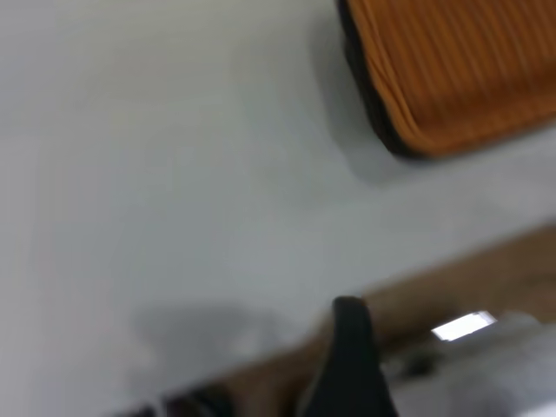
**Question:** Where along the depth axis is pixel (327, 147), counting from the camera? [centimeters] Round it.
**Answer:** It's 56cm away.

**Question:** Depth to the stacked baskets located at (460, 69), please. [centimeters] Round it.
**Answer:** About 51cm.

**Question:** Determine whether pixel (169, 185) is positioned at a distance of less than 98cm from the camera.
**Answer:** yes

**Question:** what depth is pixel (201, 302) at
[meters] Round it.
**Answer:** It's about 0.52m away.

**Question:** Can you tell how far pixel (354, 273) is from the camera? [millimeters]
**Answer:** Somewhere near 545mm.

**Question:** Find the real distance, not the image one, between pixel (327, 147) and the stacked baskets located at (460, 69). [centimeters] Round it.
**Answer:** That's roughly 15cm.

